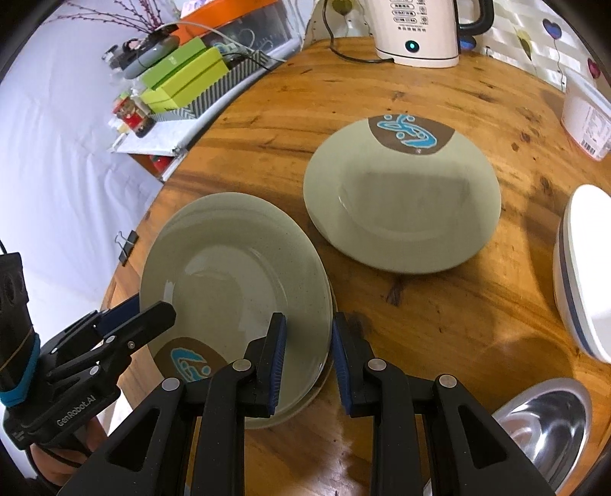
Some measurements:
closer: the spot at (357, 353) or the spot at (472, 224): spot at (357, 353)
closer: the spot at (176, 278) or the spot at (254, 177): spot at (176, 278)
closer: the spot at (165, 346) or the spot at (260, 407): spot at (260, 407)
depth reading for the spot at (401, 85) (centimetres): 22
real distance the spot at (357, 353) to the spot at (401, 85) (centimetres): 31
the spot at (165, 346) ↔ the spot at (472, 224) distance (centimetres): 23
